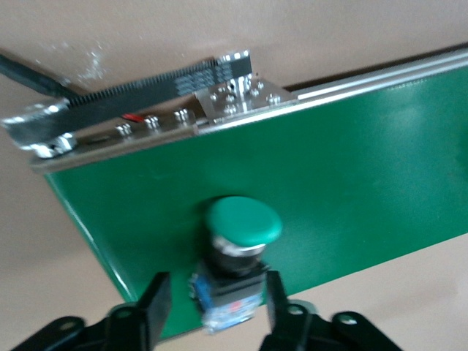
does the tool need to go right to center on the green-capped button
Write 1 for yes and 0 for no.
1
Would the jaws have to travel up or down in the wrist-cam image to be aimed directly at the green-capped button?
Up.
